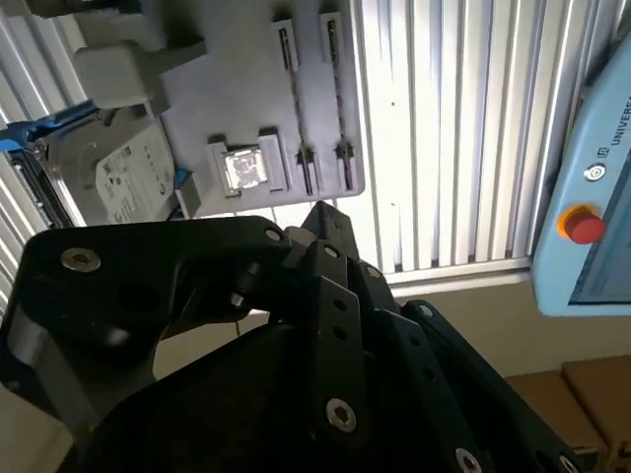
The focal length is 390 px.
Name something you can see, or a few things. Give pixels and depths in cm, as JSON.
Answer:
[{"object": "red button", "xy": [582, 225], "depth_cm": 34.5}]

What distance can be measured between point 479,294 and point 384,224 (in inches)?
6.78

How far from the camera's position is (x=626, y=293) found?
1.366ft

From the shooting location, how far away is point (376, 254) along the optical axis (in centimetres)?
42.4

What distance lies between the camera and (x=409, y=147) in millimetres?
361

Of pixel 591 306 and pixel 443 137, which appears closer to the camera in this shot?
pixel 443 137

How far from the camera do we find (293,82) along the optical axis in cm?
32.3

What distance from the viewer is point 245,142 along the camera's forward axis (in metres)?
0.350

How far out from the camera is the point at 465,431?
0.229ft

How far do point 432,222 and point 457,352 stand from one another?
0.318m

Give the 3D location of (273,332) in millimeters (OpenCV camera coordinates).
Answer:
(-9, 21, 84)

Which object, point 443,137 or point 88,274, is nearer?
point 88,274

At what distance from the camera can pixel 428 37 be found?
312mm

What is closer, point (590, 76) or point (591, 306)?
point (590, 76)

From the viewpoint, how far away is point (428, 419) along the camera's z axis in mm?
68

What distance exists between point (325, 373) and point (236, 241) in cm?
4.3

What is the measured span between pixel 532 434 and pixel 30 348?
9.8 cm

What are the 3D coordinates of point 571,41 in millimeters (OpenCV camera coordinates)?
(209, -158, 314)
